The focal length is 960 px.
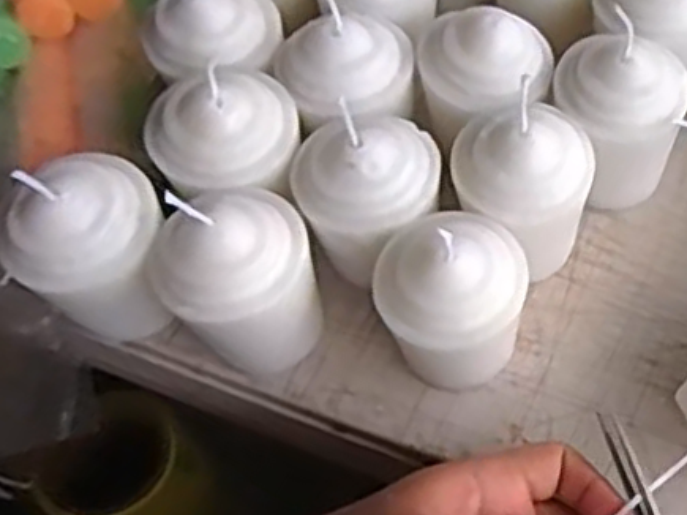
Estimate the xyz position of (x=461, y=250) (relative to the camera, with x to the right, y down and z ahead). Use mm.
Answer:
(45, -2, 349)

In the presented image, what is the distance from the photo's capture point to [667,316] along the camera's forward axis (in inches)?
15.65

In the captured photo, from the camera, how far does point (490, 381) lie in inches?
15.59

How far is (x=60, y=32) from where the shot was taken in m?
0.49

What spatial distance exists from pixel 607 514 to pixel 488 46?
0.647ft

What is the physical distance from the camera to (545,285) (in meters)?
0.41

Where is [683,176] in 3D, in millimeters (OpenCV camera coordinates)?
(162, -39, 435)

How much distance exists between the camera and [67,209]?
1.235 ft

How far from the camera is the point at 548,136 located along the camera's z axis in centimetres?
36.9

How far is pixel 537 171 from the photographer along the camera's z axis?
366 mm

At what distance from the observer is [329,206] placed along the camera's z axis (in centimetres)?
38.3

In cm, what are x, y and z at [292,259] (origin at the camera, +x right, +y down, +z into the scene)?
(-1.5, 0.1, 37.0)

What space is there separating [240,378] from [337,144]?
0.11 metres

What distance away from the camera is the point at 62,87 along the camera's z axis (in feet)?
1.59
